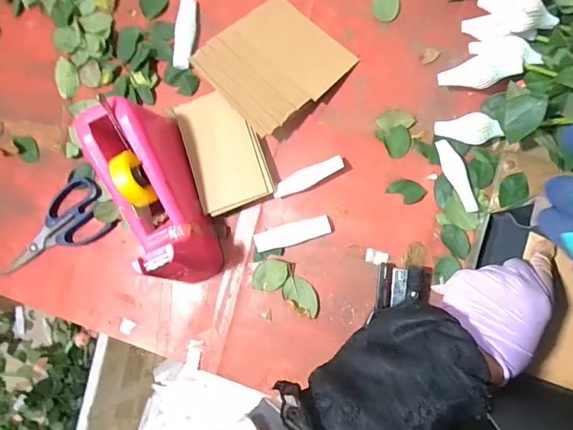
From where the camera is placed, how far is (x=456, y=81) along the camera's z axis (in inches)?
17.27

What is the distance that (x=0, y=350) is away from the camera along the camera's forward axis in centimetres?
147.9

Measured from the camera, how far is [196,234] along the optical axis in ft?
1.513

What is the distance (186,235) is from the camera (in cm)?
44.4

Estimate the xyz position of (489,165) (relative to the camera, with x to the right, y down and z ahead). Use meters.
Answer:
(0.226, -0.055, 0.448)

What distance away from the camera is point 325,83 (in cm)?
48.5

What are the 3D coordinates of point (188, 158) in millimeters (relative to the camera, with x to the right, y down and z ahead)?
(-117, -68, 502)

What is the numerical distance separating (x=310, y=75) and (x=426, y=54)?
139 mm

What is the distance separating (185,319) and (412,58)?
0.413 metres

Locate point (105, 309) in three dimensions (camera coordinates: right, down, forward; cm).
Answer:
(-22.5, 11.8, 53.0)

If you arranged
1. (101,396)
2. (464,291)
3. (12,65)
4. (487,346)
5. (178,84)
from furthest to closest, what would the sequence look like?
(101,396), (12,65), (178,84), (464,291), (487,346)

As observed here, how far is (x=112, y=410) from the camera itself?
3.503 ft

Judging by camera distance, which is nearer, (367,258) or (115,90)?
(367,258)

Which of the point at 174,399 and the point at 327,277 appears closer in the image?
the point at 327,277

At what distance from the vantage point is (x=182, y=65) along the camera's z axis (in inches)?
20.59

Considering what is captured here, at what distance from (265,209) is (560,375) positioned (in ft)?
1.130

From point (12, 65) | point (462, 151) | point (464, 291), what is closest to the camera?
point (464, 291)

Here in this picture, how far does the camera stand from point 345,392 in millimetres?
279

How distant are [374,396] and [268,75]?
1.197 feet

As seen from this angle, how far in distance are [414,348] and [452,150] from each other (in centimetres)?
25.0

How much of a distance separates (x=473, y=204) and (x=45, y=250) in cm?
51.8

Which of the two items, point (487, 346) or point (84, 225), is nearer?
point (487, 346)

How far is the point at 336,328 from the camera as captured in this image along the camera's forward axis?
46.8 centimetres
